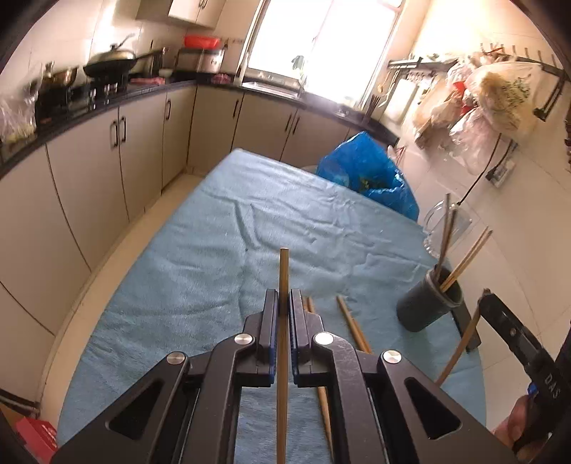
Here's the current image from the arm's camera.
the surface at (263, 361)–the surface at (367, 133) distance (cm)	153.8
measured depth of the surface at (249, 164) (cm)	52.2
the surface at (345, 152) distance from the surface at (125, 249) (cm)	121.4
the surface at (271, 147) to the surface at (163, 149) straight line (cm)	73.4
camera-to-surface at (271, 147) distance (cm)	144.7
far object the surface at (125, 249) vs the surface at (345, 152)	surface at (125, 249)
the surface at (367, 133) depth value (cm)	128.3
